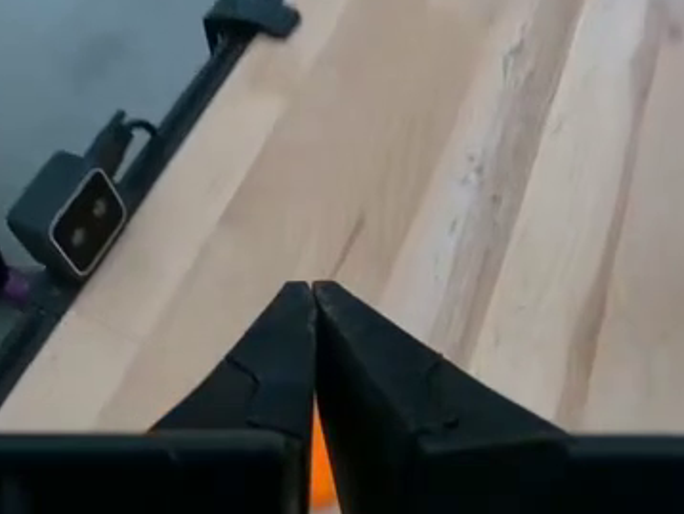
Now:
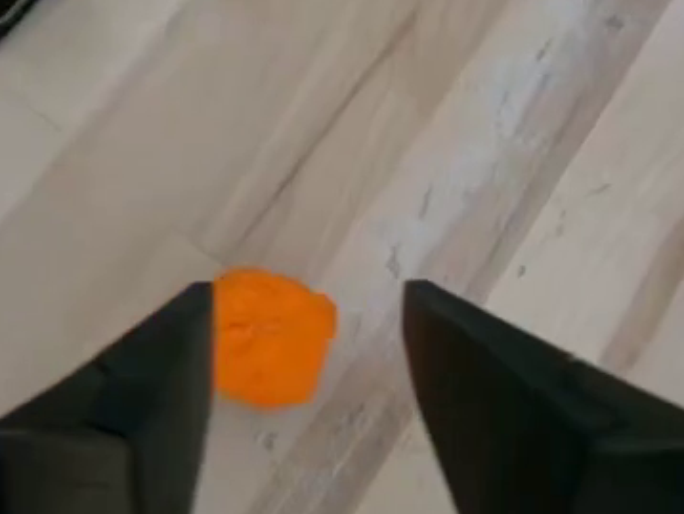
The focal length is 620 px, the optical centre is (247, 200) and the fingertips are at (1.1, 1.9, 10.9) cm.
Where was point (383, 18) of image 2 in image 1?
[341, 223]
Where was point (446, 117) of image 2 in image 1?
[399, 280]
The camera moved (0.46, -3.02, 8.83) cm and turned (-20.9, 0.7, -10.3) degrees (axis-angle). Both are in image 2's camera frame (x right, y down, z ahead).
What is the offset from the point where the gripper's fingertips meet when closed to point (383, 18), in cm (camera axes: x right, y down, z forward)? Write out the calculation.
Same point in image 1: (341, 223)
Lens distortion: small
Corrected for the turn = (341, 223) rotated by (20.9, -0.7, 10.3) degrees = (353, 8)
Shift in x = 353 - 383 = -30 px
Pixels from centre = 353 - 247 = 106 px
Depth = (focal length * move right - pixels from centre * move ahead) / shift = (620 * 0.46 - 106 * 8.83) / (-30) = (285.2 - 935.98) / (-30) = -650.78 / (-30) = 21.7 cm
Right of the camera = (x - centre x) * depth / focal length = (383 - 247) * 21.7 / 620 = 4.8 cm
Down from the camera = (y - centre y) * depth / focal length = (18 - 200) * 21.7 / 620 = -6.4 cm
From the fingertips = (right, down, depth) - fingertips = (4.8, -6.4, 21.7) - (1.1, 1.9, 10.9) = (3.7, -8.3, 10.8) cm
Would the fingertips close on that exact spot? no
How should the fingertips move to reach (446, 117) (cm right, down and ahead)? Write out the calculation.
Same point in image 1: (399, 280)
Lens distortion: small
Corrected for the turn = (399, 280) rotated by (20.9, -0.7, 10.3) degrees = (396, 78)
Shift in x = 396 - 446 = -50 px
Pixels from centre = 396 - 247 = 149 px
Depth = (focal length * move right - pixels from centre * move ahead) / shift = (620 * 0.46 - 149 * 8.83) / (-50) = (285.2 - 1315.67) / (-50) = -1030.47 / (-50) = 20.6 cm
Right of the camera = (x - centre x) * depth / focal length = (446 - 247) * 20.6 / 620 = 6.6 cm
Down from the camera = (y - centre y) * depth / focal length = (117 - 200) * 20.6 / 620 = -2.8 cm
From the fingertips = (right, down, depth) - fingertips = (6.6, -2.8, 20.6) - (1.1, 1.9, 10.9) = (5.5, -4.7, 9.7) cm
Would the fingertips close on that exact spot? no
